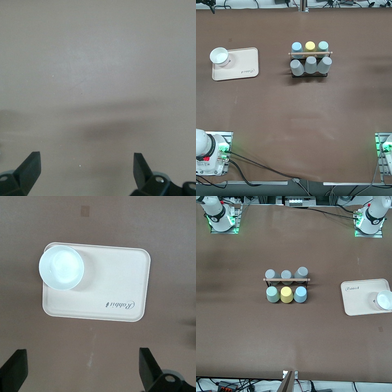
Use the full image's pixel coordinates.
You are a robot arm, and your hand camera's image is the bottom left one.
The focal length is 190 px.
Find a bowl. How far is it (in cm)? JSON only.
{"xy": [61, 266], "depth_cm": 54.1}
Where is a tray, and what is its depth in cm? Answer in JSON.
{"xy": [109, 283], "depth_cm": 56.2}
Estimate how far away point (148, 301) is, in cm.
57.3
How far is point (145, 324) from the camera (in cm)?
58.6
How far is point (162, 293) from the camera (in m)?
0.568
